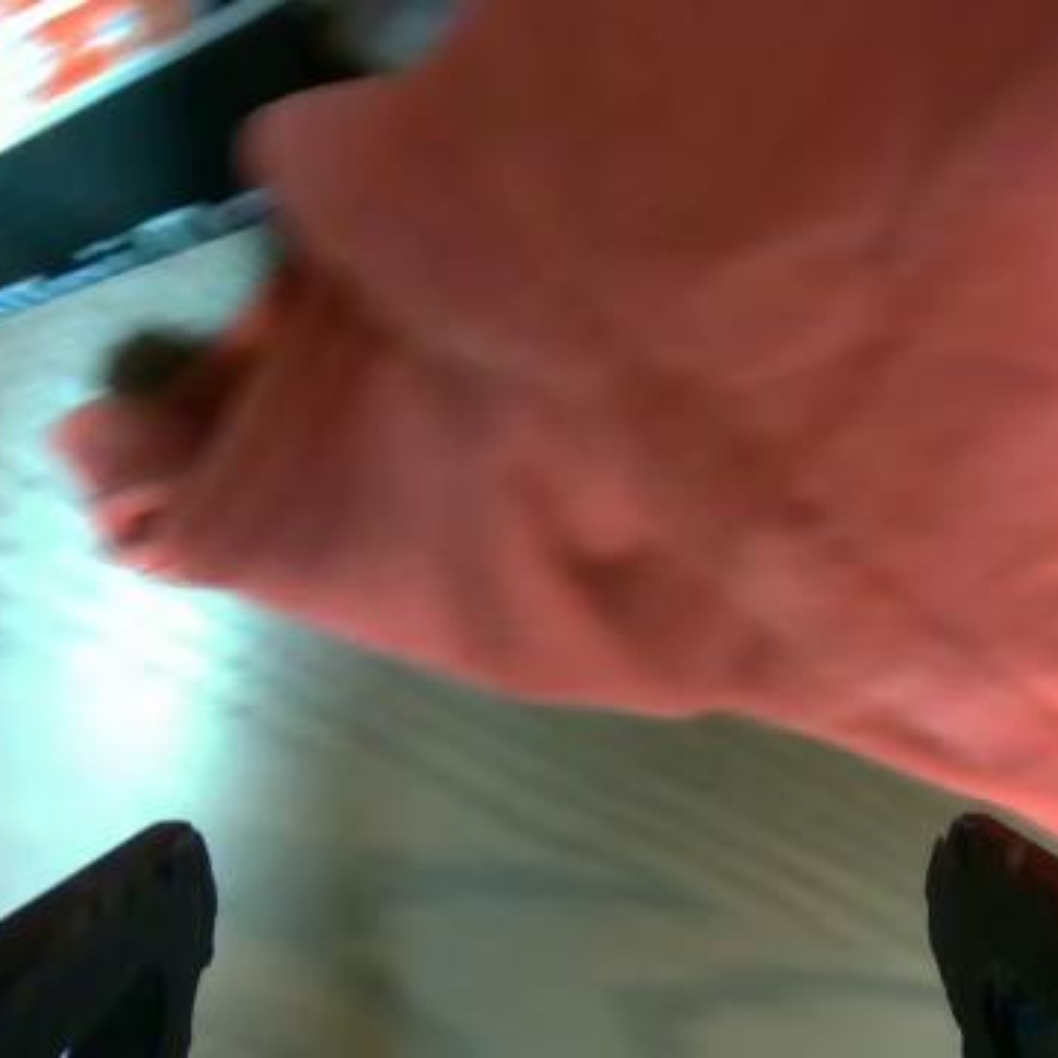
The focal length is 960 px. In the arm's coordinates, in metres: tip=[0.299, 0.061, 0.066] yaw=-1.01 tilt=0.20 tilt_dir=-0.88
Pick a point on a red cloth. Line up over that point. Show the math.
Red cloth: pixel (877, 383)
Spot straight below the gripper: (482, 543)
Error right in the image: about 0.068 m
Error up in the image: about 0.024 m
Image right, in the arm's axes = (cos(yaw), sin(yaw)) = (cos(-1.01), sin(-1.01)) = (0.532, -0.847)
Image up, in the arm's axes = (-sin(yaw), cos(yaw)) = (0.847, 0.532)
Move = error right * image right + error up * image up = 0.068 * (0.532, -0.847) + 0.024 * (0.847, 0.532) = (0.057, -0.045) m
New position = tip + move = (0.299, 0.061) + (0.057, -0.045) = (0.356, 0.016) m
Distance to move = sqrt(0.057^2 + (-0.045)^2) = 0.073 m
Lined up to begin with (within 0.02 m)? 0.073 >= 0.02, so no
